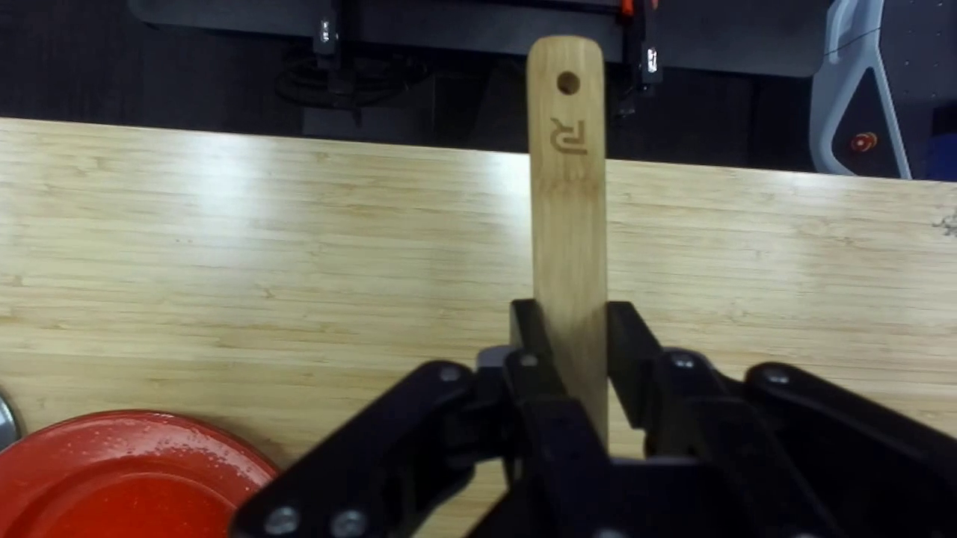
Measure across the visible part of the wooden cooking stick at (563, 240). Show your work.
Actual size ~ 2.1 cm
Edge pixels: (533, 242), (606, 239)
Apparent size = sqrt((606 - 533)**2 + (242 - 239)**2) = 73 px
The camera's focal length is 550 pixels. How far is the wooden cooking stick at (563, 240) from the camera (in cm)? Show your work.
Distance from the camera = focal length * actual size / apparent size = 550 * 2.1 / 73 = 15.8 cm
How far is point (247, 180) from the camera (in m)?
0.367
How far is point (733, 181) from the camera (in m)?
0.395
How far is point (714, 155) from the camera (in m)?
1.275
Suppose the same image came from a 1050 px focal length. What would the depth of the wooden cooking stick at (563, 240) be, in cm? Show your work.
Distance from the camera = focal length * actual size / apparent size = 1050 * 2.1 / 73 = 30.2 cm
